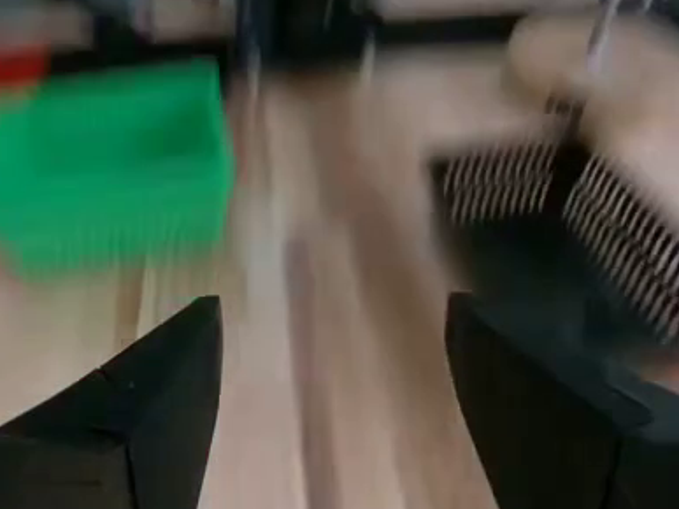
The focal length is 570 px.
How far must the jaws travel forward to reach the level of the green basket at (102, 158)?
Around 30.1 cm forward.
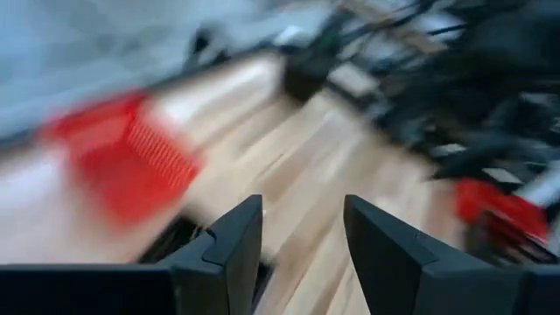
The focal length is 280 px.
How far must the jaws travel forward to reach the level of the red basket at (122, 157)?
Around 26.2 cm forward.
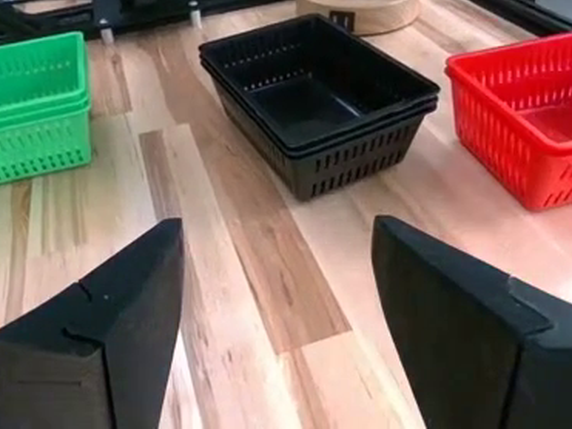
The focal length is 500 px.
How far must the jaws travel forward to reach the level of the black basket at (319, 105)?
Around 30.8 cm forward.
